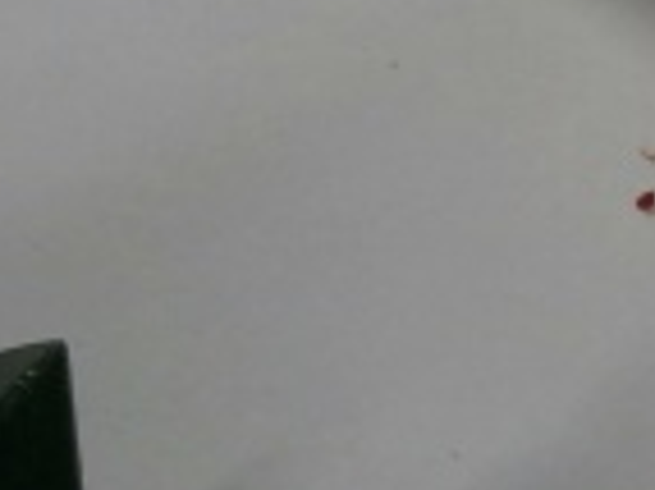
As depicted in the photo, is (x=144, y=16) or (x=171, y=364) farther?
(x=144, y=16)

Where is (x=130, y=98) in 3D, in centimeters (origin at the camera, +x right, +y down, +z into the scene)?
(-3.1, -2.3, 16.2)

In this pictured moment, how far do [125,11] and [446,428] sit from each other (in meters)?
0.09

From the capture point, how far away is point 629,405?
0.429ft

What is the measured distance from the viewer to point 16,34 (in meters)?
0.17

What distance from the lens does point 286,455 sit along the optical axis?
12.5cm

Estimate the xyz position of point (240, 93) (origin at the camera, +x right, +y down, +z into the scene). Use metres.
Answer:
(-0.014, -0.024, 0.164)

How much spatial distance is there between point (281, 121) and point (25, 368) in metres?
0.08

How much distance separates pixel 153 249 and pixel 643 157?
3.08 inches

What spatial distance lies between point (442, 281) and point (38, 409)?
0.07 meters

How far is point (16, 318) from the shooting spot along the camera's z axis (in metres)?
0.14

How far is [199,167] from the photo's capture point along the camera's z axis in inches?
6.06

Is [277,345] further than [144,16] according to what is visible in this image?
No

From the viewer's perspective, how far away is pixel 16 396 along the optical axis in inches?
3.27

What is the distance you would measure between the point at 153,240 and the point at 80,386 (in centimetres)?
2.5

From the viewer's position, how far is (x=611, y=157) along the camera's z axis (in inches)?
6.24

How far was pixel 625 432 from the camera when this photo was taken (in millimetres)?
128

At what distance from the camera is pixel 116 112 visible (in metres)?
0.16

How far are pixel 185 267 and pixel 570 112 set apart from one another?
0.07 m

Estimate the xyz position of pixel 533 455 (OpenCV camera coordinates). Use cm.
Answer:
(2.7, 2.7, 12.6)
